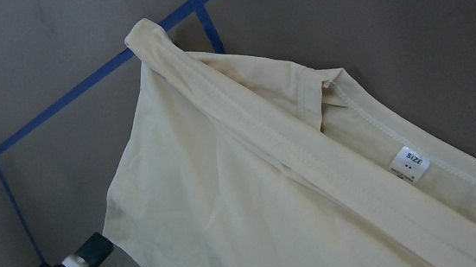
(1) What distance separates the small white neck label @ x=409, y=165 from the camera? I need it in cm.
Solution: 26.9 centimeters
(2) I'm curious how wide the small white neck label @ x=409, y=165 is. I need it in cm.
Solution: 2.1 centimeters
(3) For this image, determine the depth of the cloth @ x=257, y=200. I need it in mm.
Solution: 326 millimeters
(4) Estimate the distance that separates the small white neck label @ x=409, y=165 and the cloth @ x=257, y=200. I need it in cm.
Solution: 12.1 centimeters
